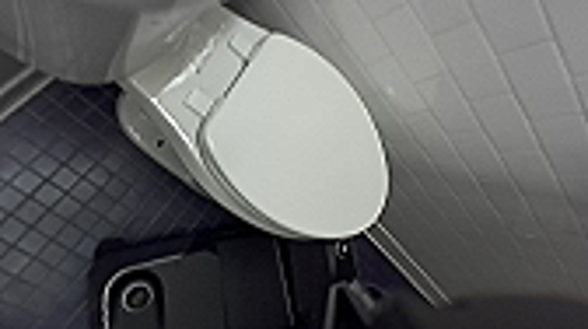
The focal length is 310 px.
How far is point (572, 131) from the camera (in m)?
0.547
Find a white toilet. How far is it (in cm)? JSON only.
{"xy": [243, 113], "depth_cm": 56.2}
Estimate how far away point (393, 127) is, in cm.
78.8
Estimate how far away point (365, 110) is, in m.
0.741
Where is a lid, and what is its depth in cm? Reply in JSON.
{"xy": [292, 141], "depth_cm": 61.5}
